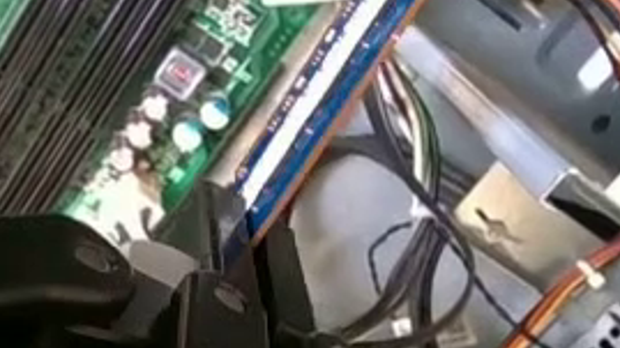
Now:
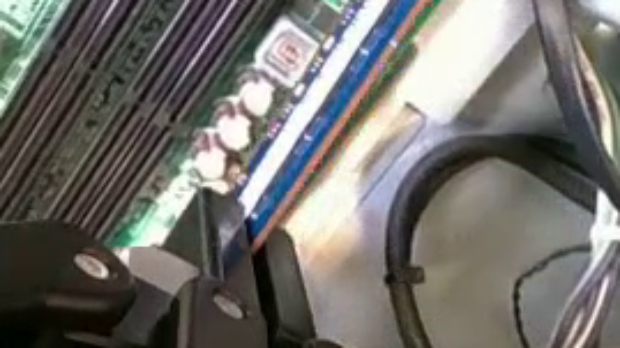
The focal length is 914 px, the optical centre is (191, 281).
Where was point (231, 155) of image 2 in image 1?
[138, 153]
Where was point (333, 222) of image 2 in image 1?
hidden
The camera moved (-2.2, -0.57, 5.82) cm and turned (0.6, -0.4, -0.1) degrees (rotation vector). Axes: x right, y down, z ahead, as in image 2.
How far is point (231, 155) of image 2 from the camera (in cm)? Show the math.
Match in image 1: (138, 153)
Lens distortion: small
With the camera's turn undone = (138, 153) rotated by (-0.6, 0.4, 0.1) degrees = (145, 163)
Disparity in x = 145 - 231 = -86 px
Pixels from centre = 145 - 191 = -46 px
Depth = (focal length * move right - pixels from centre * move ahead) / disparity = (914 * (-2.2) - (-46) * 5.82) / (-86) = (-2010.8 - (-267.72)) / (-86) = -1743.08 / (-86) = 20.3 cm
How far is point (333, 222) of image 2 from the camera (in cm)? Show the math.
Match in image 1: hidden, so can't triangulate
Estimated depth ≈ 22.8 cm
